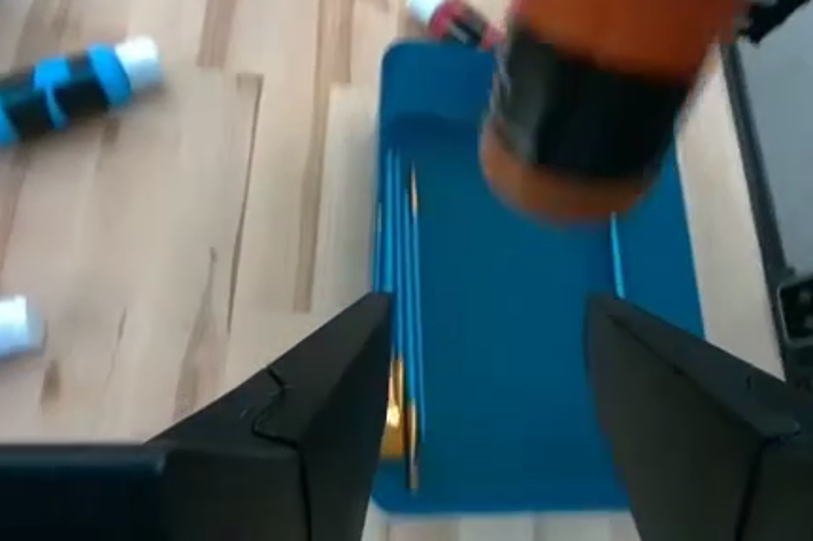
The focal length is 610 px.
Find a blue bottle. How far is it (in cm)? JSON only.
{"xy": [63, 87], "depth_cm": 33.6}
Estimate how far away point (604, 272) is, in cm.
40.7
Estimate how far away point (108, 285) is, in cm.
33.3
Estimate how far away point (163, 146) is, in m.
0.369
